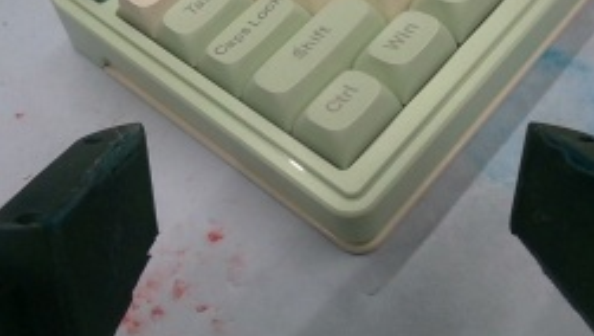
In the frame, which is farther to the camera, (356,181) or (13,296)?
(356,181)

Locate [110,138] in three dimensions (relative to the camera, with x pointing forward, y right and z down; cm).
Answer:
(9.8, -3.5, -0.5)

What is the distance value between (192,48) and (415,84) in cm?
6.3

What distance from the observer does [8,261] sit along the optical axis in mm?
72

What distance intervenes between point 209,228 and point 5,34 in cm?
14.5

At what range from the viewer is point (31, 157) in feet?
0.597

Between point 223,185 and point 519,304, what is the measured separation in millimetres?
88

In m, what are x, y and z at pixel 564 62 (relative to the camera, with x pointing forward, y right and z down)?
(0.149, 0.078, -0.031)

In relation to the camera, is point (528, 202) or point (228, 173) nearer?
point (528, 202)

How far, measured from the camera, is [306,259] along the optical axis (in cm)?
13.7

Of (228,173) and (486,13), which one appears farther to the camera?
(228,173)

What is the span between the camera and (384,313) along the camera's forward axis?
0.125m

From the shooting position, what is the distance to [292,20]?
0.470ft

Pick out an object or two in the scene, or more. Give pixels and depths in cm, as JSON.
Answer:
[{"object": "Ctrl key", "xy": [346, 110], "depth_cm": 12.3}]

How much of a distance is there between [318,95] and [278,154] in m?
0.018

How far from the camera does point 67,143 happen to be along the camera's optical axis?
0.182 metres

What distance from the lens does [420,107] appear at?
0.417 ft

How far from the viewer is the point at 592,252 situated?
82 millimetres
